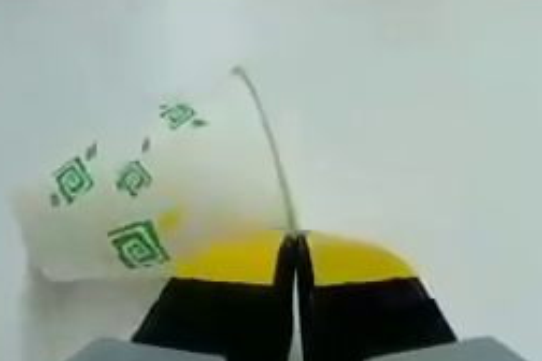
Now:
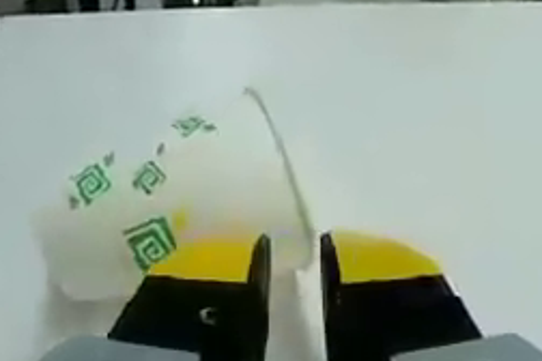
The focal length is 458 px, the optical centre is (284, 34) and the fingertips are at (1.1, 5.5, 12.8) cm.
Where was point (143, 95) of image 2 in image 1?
[126, 70]
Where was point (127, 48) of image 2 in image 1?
[110, 20]
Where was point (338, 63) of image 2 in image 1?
[324, 36]
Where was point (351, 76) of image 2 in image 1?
[337, 49]
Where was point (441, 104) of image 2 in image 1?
[428, 79]
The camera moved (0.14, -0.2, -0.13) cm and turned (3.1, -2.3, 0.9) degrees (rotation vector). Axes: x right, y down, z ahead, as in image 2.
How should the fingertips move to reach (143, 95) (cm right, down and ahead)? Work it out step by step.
In image 1: (126, 70)
Lens distortion: small
Corrected for the turn = (126, 70) rotated by (-3.1, 2.3, -0.9) degrees = (146, 97)
Disparity in x = 146 - 143 = 3 px, too small to triangulate
Estimated depth: about 28.7 cm
Right of the camera: about -9.3 cm
Down from the camera: about 4.0 cm
Offset = (right, down, depth) - fingertips = (-9.3, 4.0, 28.7) - (1.1, 5.5, 12.8) = (-10.4, -1.5, 15.9) cm
Would the fingertips close on that exact spot? no
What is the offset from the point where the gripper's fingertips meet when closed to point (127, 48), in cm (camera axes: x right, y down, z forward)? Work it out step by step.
In image 1: (110, 20)
Lens distortion: small
Corrected for the turn = (110, 20) rotated by (-3.1, 2.3, -0.9) degrees = (131, 47)
Disparity in x = 131 - 127 = 4 px, too small to triangulate
Estimated depth: about 35.2 cm
Right of the camera: about -12.6 cm
Down from the camera: about 1.1 cm
Offset = (right, down, depth) - fingertips = (-12.6, 1.1, 35.2) - (1.1, 5.5, 12.8) = (-13.7, -4.4, 22.4) cm
Would the fingertips close on that exact spot? no
